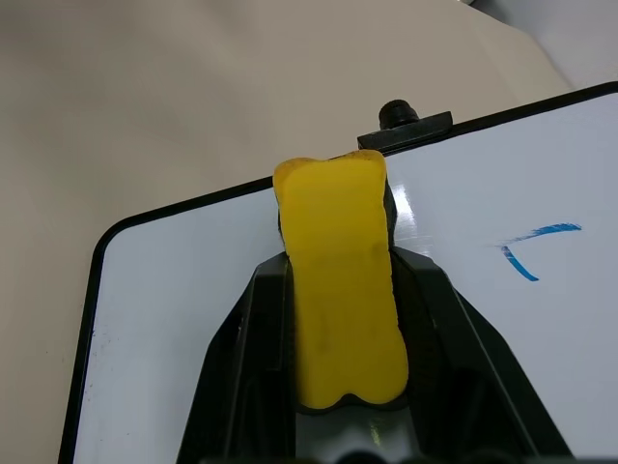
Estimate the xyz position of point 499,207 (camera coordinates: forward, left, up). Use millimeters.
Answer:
(115, -59, 7)

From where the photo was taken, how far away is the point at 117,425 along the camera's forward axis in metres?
0.104

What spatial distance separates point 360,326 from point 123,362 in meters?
0.075

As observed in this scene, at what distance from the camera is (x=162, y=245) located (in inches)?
5.19

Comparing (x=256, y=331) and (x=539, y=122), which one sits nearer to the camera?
(x=256, y=331)

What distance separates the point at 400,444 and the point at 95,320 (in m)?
0.097

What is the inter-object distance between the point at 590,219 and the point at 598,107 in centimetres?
4.3

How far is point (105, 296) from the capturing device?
4.92 inches

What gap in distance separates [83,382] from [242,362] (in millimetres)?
75

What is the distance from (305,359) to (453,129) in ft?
0.311

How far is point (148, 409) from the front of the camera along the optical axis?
105mm

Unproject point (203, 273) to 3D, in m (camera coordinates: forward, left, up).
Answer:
(0.123, 0.033, -0.013)

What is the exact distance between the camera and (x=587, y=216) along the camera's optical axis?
0.354 ft

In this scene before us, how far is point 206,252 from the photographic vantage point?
127 millimetres

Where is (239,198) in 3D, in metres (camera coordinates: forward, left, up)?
(0.135, 0.023, 0.012)

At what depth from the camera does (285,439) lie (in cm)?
6.7

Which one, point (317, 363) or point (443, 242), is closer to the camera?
point (317, 363)

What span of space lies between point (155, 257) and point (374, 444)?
0.089 meters

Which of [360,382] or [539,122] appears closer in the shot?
[360,382]

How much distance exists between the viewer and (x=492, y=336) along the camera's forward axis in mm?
67

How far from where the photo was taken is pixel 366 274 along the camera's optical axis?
8.7 centimetres
